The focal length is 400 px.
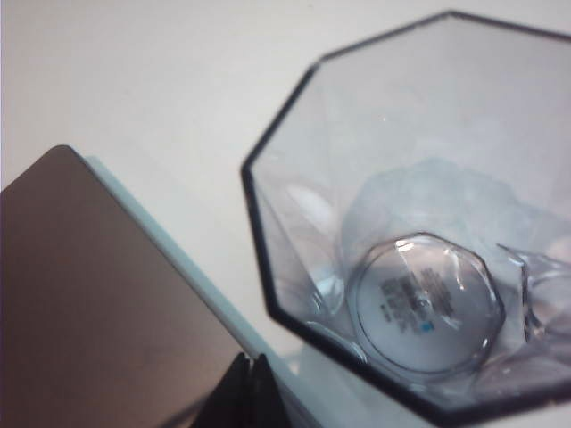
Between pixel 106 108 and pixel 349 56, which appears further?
pixel 106 108

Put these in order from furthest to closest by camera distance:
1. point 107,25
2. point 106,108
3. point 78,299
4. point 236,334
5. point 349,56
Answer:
point 107,25
point 106,108
point 349,56
point 78,299
point 236,334

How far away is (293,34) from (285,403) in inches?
7.92

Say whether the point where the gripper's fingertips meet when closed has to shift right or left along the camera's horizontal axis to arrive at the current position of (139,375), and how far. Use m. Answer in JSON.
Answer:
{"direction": "left", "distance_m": 0.049}

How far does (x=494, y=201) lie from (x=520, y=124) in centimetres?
4.1

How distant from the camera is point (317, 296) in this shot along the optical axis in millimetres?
174

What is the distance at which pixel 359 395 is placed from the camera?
15.4 centimetres

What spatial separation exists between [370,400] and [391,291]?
0.042m

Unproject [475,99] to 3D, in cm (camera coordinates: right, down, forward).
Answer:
(8.9, -5.4, 19.6)

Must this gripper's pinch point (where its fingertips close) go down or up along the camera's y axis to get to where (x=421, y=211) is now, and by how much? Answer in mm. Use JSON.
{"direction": "up", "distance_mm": 38}

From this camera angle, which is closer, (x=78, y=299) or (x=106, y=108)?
(x=78, y=299)

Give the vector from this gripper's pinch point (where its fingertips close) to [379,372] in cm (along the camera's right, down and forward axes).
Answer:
(4.3, 2.4, 6.0)

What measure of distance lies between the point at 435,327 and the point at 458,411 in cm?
2.9

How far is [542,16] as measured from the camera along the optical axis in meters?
0.206

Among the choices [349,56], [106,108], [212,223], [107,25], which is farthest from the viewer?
[107,25]

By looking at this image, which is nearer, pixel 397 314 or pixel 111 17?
pixel 397 314

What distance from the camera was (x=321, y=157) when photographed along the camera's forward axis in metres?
0.203

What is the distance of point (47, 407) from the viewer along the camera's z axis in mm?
159

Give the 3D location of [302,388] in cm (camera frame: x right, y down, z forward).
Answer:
(0.4, 6.9, 16.0)

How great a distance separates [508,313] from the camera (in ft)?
0.506

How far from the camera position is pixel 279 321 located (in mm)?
174

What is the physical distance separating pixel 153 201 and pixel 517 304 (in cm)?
17.6

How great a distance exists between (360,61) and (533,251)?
130 mm

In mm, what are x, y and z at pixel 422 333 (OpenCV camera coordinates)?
(51, 47, 158)

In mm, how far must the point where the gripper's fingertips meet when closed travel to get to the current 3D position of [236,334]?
62

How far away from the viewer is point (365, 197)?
7.40 inches

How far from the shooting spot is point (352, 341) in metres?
0.163
